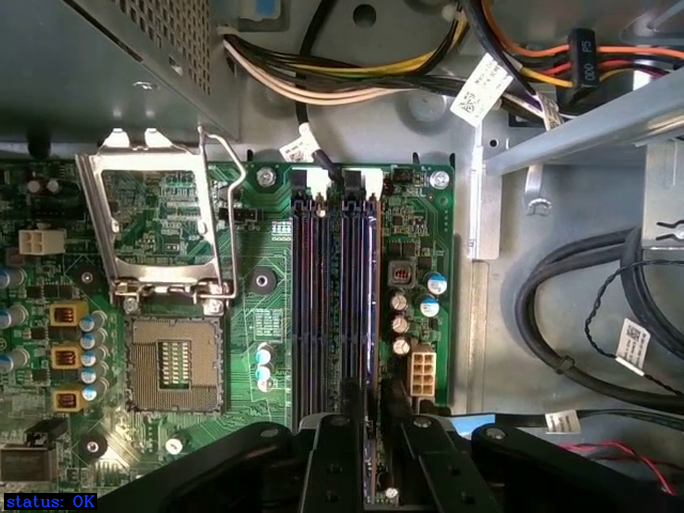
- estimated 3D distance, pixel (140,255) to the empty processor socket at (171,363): 4.8 centimeters
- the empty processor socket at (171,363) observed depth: 18.2 centimeters
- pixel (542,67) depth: 15.2 centimeters
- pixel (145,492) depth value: 7.9 centimeters
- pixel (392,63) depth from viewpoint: 17.6 centimeters
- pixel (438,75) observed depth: 17.4 centimeters
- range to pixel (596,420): 19.4 centimeters
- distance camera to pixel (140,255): 17.9 centimeters
